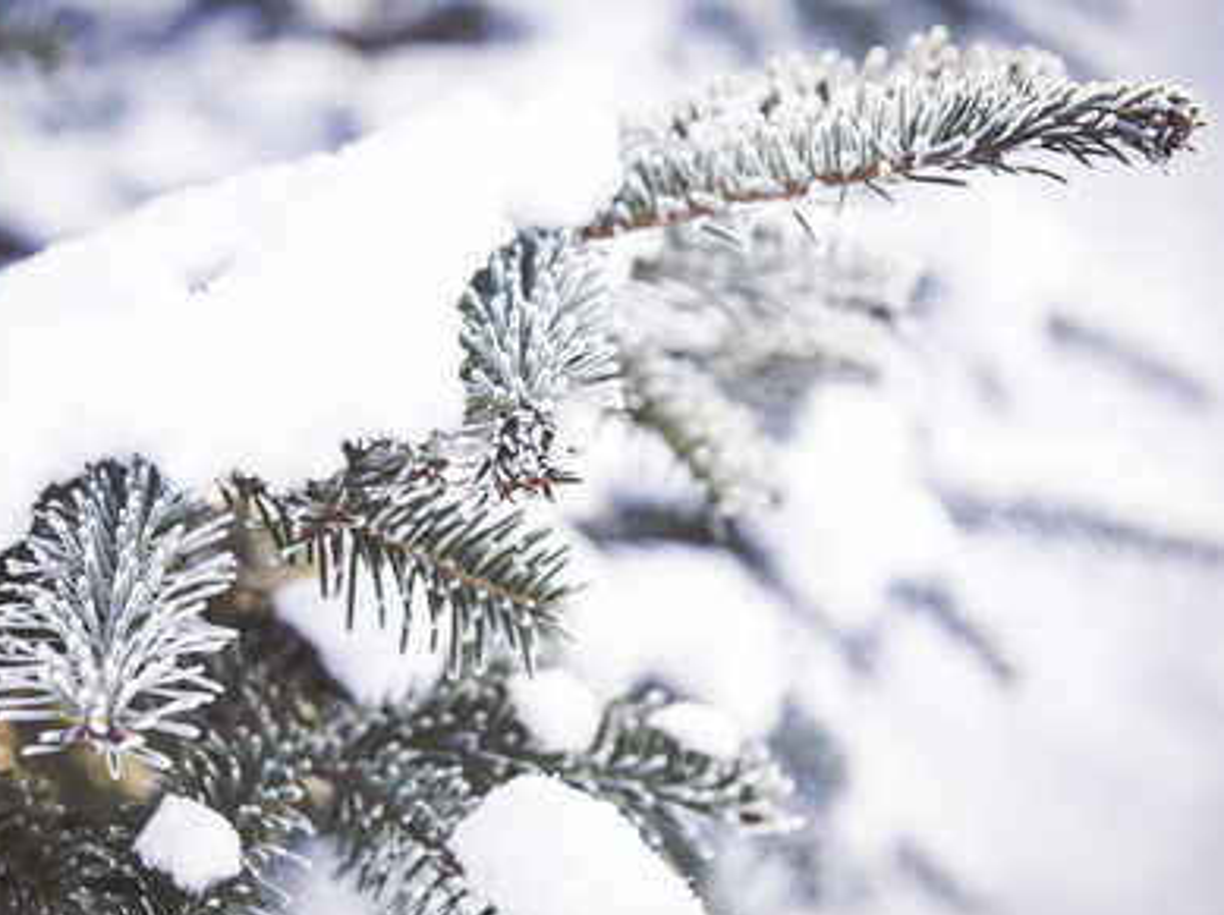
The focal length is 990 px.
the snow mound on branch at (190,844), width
Something like 2.5 cm.
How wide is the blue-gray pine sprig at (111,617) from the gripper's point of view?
Looks like 6.1 cm.
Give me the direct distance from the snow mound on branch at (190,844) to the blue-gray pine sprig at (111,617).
Close to 7.0 cm.
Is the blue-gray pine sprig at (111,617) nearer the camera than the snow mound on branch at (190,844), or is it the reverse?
The blue-gray pine sprig is the nearer one.
